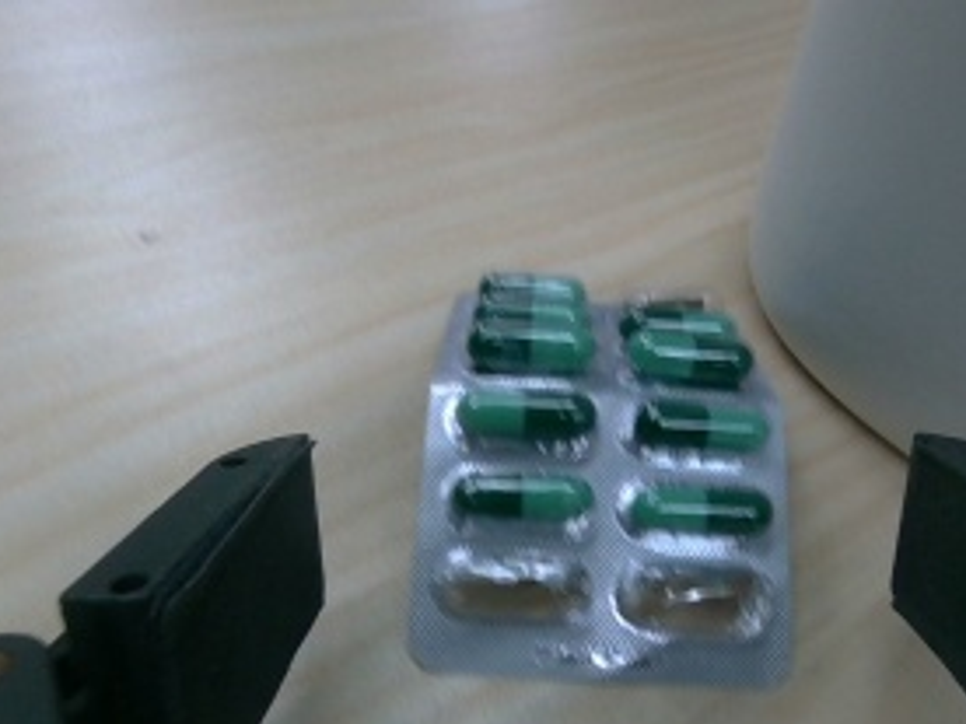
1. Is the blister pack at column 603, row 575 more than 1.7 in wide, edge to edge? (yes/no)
yes
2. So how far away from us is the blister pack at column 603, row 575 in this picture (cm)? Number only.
11.4
